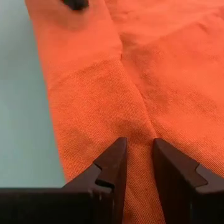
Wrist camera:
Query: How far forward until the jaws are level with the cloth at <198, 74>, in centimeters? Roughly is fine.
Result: Roughly 4 centimeters.
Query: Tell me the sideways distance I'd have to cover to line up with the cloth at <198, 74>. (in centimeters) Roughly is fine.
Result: 4 centimeters right, more or less.
